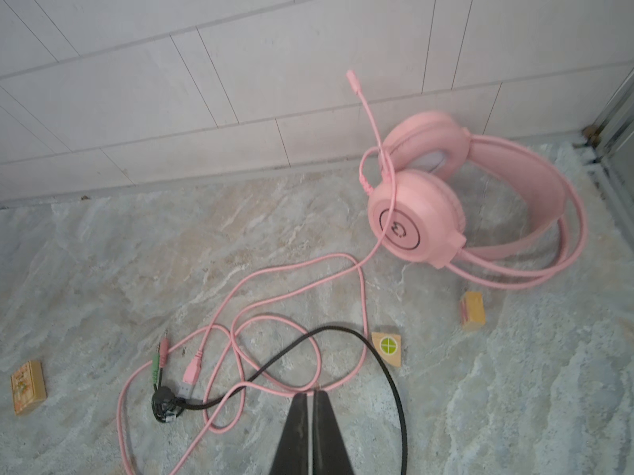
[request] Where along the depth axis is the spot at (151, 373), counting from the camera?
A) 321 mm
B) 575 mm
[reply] A
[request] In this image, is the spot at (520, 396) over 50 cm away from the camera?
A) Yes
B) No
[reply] B
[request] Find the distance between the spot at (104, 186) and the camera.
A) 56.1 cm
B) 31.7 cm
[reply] A
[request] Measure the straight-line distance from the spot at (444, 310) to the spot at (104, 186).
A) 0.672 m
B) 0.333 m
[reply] A
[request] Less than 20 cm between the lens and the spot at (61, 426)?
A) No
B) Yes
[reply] A
